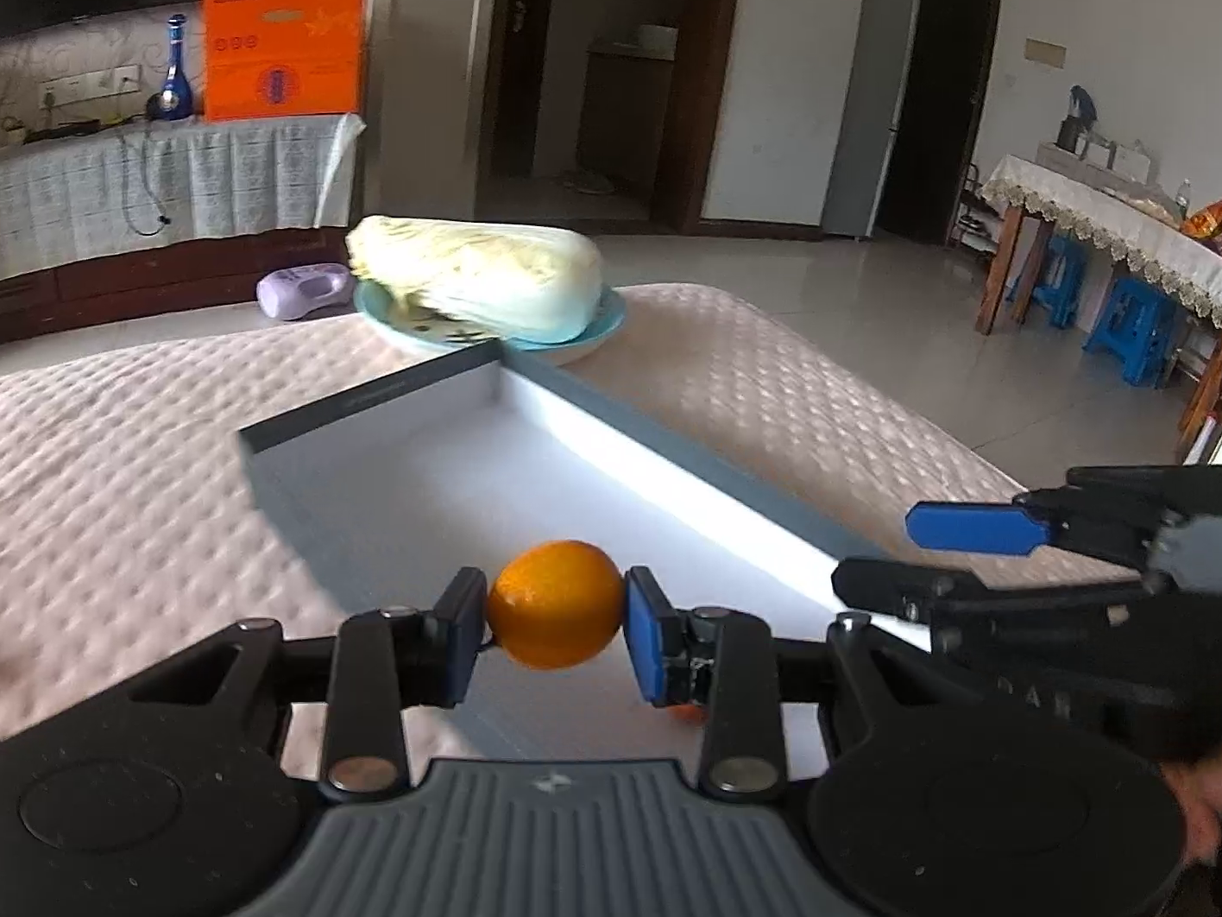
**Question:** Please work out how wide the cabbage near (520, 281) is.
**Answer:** Approx. 7.4 centimeters

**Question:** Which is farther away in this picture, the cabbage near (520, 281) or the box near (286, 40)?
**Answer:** The box

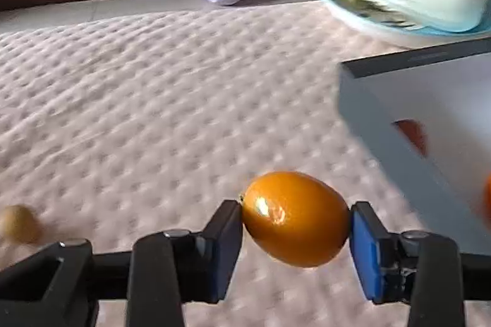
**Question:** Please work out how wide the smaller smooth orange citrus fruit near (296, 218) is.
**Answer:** Approx. 3.6 centimeters

